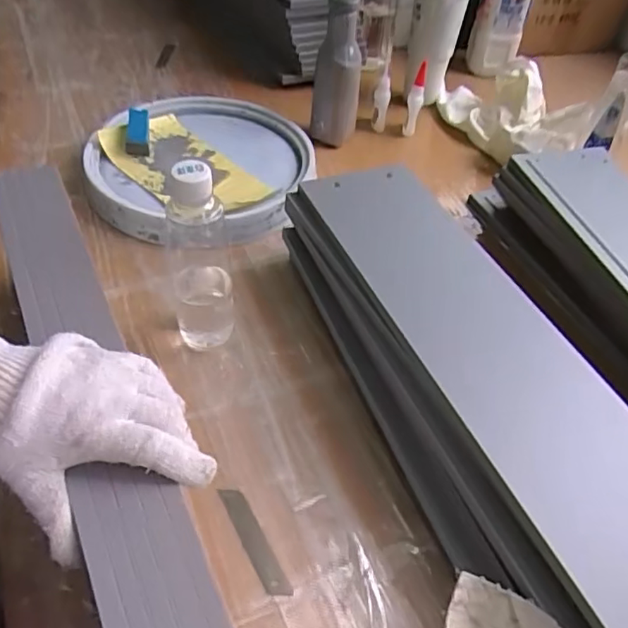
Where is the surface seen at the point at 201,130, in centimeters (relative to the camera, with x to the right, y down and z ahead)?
(-17.1, -27.4, 87.2)

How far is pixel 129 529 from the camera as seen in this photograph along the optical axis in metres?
0.31

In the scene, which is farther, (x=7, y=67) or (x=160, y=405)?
(x=7, y=67)

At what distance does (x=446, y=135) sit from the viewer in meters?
0.92

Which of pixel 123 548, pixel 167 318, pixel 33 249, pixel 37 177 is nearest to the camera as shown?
pixel 123 548

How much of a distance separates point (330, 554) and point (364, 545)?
0.03 m

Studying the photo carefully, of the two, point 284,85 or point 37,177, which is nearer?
point 37,177

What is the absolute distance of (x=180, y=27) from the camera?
1.38 meters

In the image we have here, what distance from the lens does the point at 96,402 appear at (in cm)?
32.5

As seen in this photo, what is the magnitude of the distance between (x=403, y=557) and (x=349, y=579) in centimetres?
4.8

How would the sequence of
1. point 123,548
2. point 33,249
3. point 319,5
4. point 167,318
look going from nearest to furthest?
1. point 123,548
2. point 33,249
3. point 167,318
4. point 319,5

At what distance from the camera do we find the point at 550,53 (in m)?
1.21

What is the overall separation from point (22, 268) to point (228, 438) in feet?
0.73

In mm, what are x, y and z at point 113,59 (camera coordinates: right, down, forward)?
(-370, -465, 1074)

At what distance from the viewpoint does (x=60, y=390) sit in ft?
1.07

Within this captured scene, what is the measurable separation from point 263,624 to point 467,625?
14.6 cm

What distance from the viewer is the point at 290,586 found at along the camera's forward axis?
0.42 m

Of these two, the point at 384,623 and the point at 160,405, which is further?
the point at 384,623

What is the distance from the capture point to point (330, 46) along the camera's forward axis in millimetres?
776

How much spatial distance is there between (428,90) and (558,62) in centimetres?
39.9

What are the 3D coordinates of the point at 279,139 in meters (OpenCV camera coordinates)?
(-0.052, -0.254, 0.854)

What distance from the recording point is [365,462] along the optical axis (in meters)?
0.51

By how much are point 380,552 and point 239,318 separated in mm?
279
